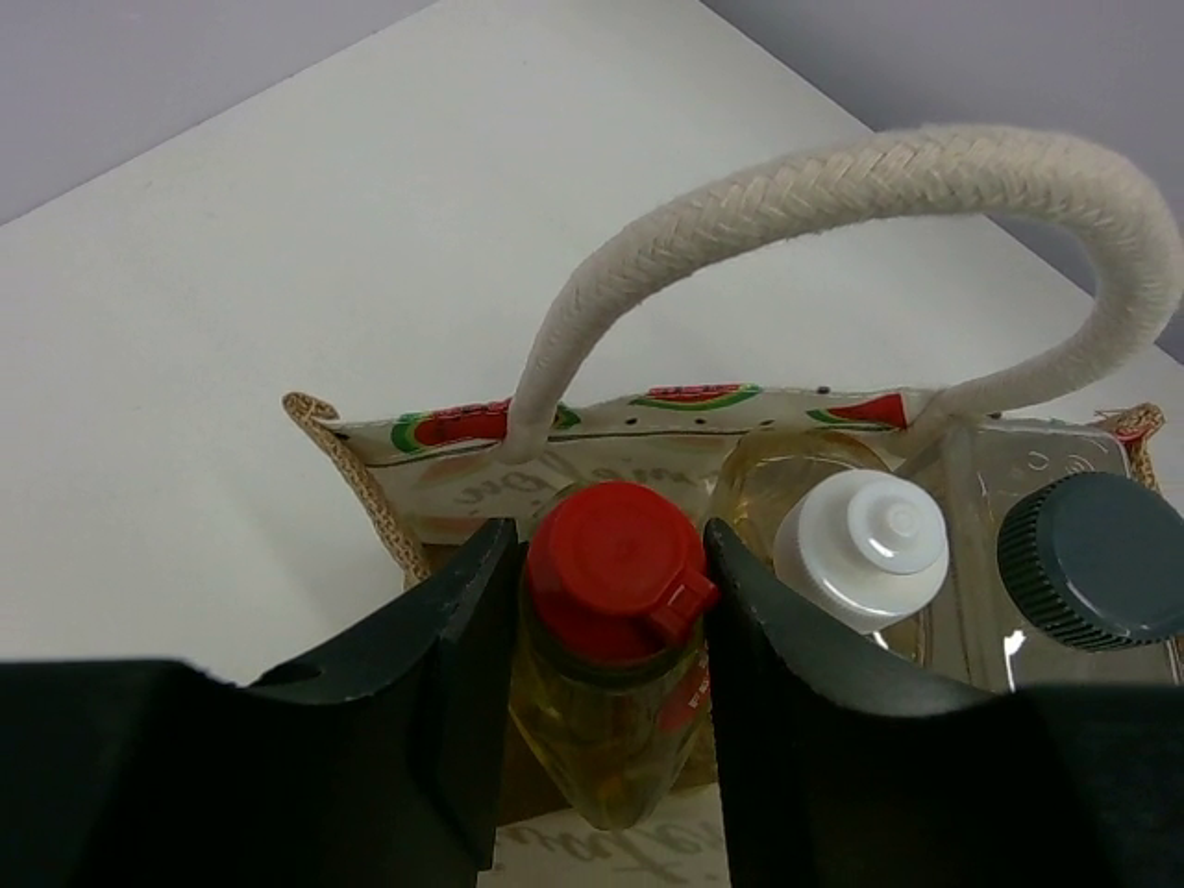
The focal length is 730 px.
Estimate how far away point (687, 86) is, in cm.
43.4
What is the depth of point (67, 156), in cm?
37.0
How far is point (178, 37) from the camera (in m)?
0.367
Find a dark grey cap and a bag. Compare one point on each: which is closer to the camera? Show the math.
Dark grey cap: at (1092, 550), depth ≈ 14.1 cm
Bag: at (433, 472), depth ≈ 20.2 cm
Depths: 14.1 < 20.2
Answer: dark grey cap
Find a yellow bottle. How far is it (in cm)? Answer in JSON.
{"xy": [611, 692], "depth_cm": 12.7}
